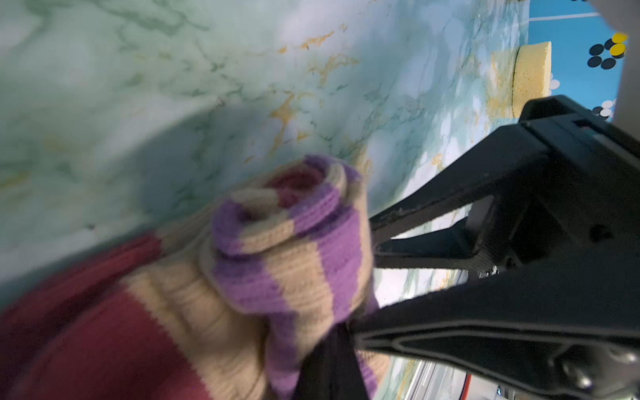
Find the depth of point (x=258, y=16). -> 7.5 cm
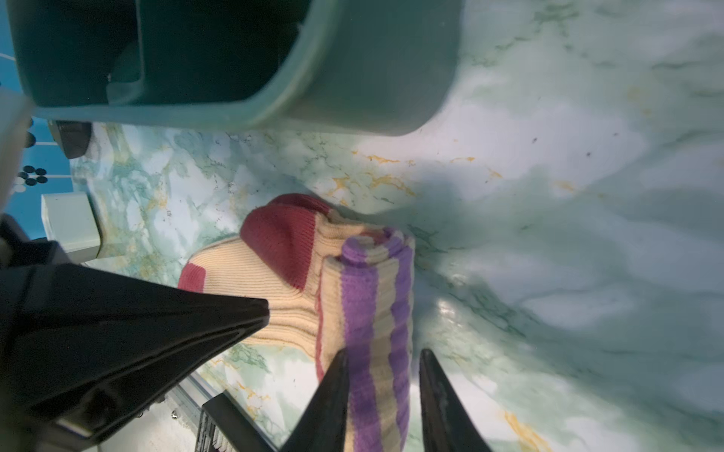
Find the depth of point (x=483, y=245). -> 11.1 cm
